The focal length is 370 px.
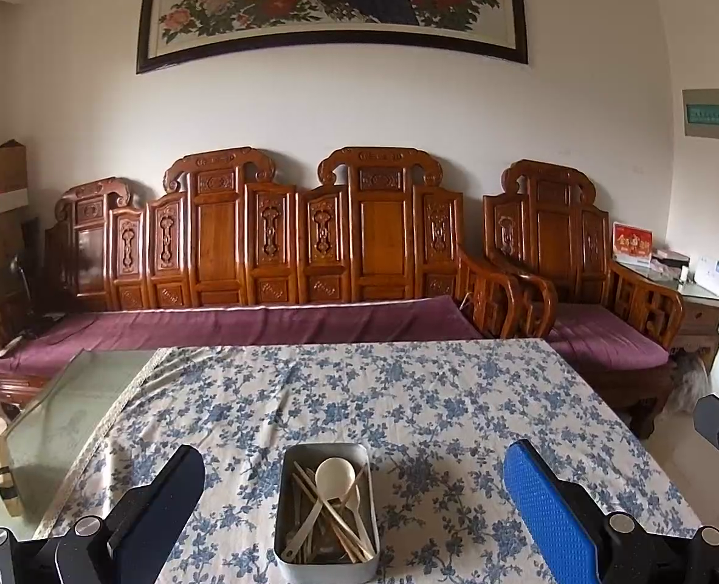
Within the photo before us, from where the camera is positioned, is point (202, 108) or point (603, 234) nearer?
point (202, 108)

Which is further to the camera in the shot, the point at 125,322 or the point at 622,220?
the point at 622,220

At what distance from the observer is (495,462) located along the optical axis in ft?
1.779

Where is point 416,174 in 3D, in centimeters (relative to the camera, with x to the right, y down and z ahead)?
(24.1, -51.3, 154.9)

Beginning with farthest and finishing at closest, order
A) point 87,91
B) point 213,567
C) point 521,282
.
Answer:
point 87,91 > point 521,282 > point 213,567

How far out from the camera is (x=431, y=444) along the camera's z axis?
23.27 inches

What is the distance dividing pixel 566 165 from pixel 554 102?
0.326 meters

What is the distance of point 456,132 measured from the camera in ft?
5.044

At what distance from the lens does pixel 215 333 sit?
127.7 centimetres

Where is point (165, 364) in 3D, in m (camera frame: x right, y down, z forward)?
(-0.489, 0.171, 0.835)

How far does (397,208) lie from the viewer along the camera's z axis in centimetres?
155.9

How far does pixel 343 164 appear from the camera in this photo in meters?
1.527

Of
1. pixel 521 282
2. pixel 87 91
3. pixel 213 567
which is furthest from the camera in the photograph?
pixel 87 91

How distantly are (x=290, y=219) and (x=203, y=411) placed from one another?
103.4 cm

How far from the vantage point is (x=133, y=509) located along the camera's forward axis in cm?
6.8

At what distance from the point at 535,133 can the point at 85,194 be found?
2.203 metres

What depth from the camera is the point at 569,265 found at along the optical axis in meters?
1.595

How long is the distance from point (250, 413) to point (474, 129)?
4.911 ft

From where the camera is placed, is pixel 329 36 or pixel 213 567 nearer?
pixel 213 567

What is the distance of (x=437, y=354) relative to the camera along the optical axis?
0.899 metres

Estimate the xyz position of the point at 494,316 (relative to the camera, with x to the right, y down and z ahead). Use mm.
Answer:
(445, 72, 1178)

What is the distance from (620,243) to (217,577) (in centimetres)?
207.6

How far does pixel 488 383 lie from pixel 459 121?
1242 mm
